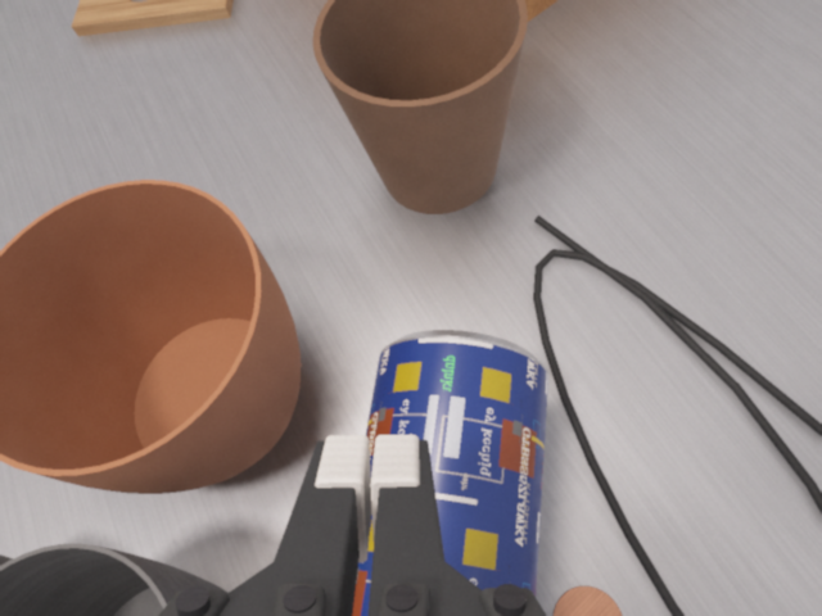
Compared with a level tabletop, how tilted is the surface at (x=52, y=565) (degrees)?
88
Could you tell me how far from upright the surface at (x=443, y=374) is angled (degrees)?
86
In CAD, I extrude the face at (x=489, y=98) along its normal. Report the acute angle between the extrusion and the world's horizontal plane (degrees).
8
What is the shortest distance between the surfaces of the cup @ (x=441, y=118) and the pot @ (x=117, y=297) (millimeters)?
64
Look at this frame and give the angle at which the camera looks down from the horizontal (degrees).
63
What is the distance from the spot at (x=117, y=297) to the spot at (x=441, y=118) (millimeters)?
161
